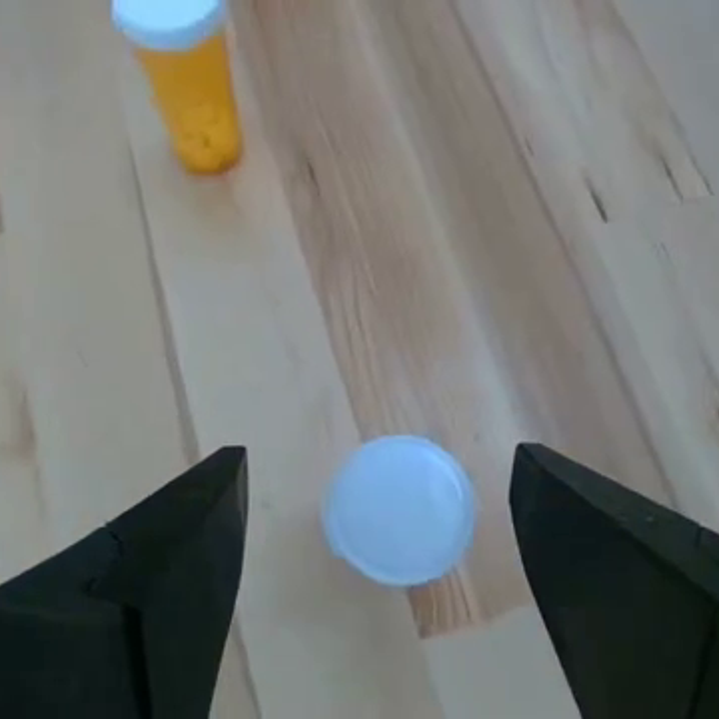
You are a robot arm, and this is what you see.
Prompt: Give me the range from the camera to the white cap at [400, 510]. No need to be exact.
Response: 114mm

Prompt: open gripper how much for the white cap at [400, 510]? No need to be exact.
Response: 26mm

